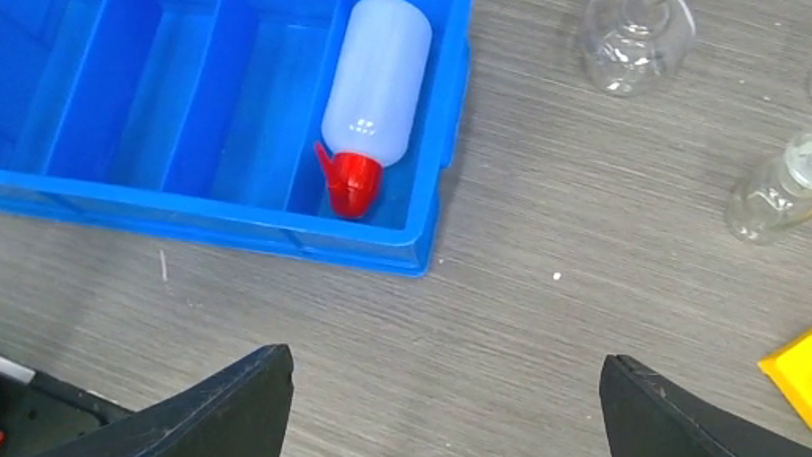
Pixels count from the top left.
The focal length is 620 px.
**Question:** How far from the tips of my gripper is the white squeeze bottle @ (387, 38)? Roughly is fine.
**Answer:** about 323 mm

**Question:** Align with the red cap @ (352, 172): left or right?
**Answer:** left

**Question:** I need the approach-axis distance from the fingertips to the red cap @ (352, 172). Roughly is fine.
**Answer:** about 234 mm

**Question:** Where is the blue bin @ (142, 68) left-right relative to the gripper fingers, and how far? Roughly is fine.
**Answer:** 240 mm left

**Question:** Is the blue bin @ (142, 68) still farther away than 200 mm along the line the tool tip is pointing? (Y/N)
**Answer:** Y

